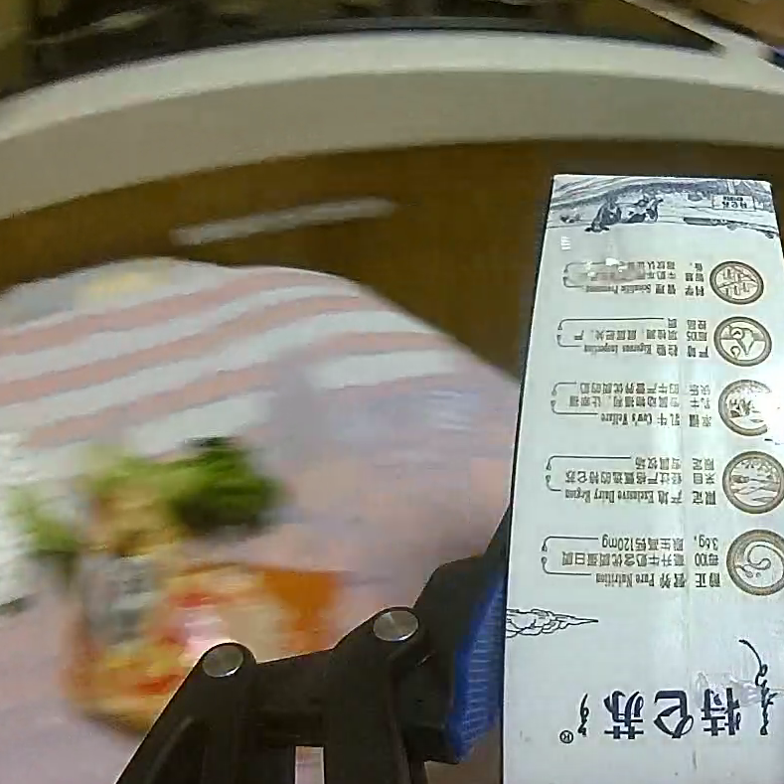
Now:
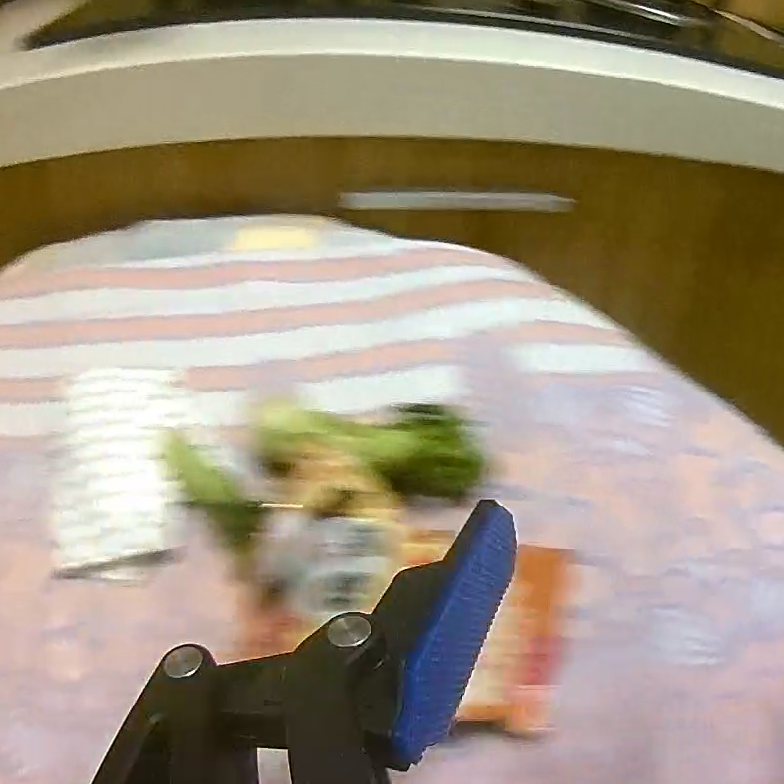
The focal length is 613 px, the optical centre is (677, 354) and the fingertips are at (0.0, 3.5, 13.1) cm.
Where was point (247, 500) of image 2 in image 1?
[77, 545]
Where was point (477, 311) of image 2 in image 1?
[290, 333]
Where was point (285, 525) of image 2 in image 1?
[86, 567]
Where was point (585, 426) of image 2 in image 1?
[380, 439]
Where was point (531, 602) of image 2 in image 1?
[298, 627]
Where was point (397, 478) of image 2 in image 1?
[190, 512]
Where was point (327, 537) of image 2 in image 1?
[118, 575]
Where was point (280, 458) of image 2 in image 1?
[104, 503]
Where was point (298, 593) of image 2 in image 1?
[96, 630]
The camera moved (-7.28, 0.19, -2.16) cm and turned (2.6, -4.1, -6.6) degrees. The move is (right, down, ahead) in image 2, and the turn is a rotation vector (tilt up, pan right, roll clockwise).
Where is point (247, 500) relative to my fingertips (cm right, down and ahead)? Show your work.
In image 1: (77, 545)
Lens distortion: too large to triangulate
Depth ≈ 17.1 cm
Right of the camera ≈ -15.0 cm
Down from the camera ≈ 5.1 cm
Offset = (right, down, depth) − fingertips = (-15.0, 5.1, 17.1) − (0.0, 3.5, 13.1) = (-15.0, 1.6, 4.0) cm
Is that point where the fingertips would close? no
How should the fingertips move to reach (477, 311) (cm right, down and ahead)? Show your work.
In image 1: (290, 333)
Lens distortion: too large to triangulate
Depth ≈ 29.4 cm
Right of the camera ≈ -10.0 cm
Down from the camera ≈ -2.2 cm
Offset = (right, down, depth) − fingertips = (-10.0, -2.2, 29.4) − (0.0, 3.5, 13.1) = (-10.0, -5.7, 16.3) cm
Is that point where the fingertips would close? no
